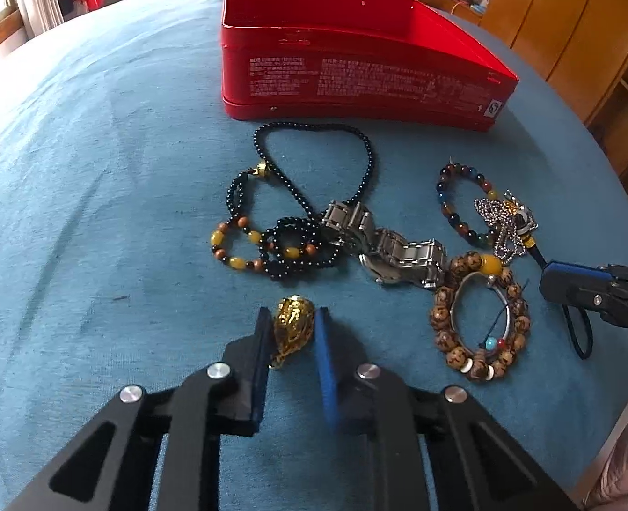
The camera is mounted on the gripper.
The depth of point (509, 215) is seven inches.
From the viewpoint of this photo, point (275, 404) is four inches away.
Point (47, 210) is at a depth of five inches.
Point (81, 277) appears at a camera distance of four inches.
